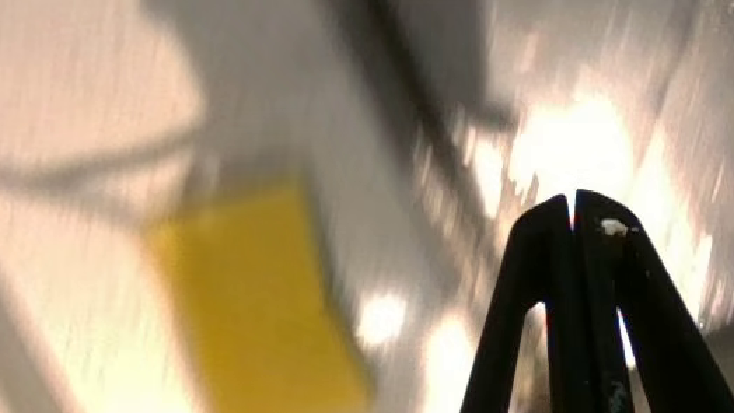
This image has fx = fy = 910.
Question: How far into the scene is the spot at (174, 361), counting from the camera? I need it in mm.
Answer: 363 mm.

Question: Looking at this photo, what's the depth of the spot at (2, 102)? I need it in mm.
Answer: 363 mm.

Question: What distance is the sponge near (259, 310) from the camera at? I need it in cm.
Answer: 34.2 cm.

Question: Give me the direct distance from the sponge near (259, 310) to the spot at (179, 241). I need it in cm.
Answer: 3.8 cm.

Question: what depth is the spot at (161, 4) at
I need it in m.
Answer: 0.356 m.

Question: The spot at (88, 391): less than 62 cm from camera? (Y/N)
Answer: Y.

